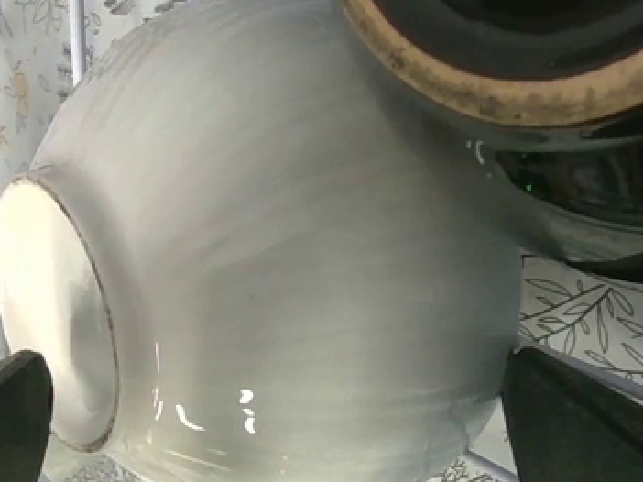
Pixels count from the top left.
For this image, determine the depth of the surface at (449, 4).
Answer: 2.9 inches or so.
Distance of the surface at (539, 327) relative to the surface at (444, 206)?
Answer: Estimated: 2.4 inches.
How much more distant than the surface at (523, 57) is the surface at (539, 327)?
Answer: About 4.2 inches.
